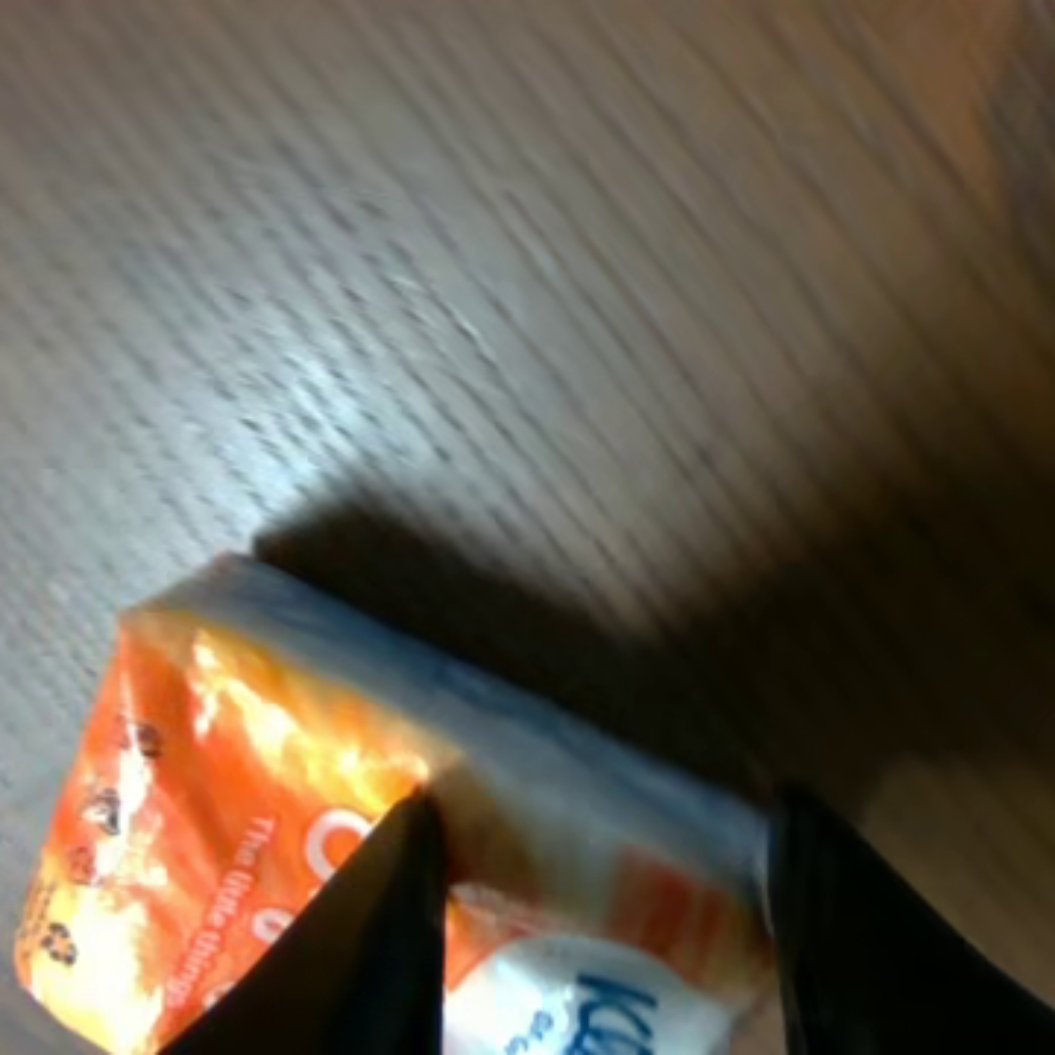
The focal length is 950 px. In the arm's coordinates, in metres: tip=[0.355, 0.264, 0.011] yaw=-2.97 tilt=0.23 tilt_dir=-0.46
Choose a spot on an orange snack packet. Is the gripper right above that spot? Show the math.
Orange snack packet: at (279, 719)
Spot straight below the gripper: (578, 872)
Gap right in the picture ≈ -0.032 m
Gap up in the picture ≈ 0.014 m
Picture right, in the arm's axes = (cos(yaw), sin(yaw)) = (cos(-2.97), sin(-2.97)) = (-0.985, -0.171)
Picture up, in the arm's axes = (-sin(yaw), cos(yaw)) = (0.171, -0.985)
Move = gap right × picture right + gap up × picture up = -0.032 × (-0.985, -0.171) + 0.014 × (0.171, -0.985) = (0.034, -0.008) m
New position = tip + move = (0.355, 0.264) + (0.034, -0.008) = (0.389, 0.256) m
Length of the move = √(0.034² + (-0.008)²) = 0.035 m
Lined up (within 0.02 m)? 0.035 ≥ 0.02, so no
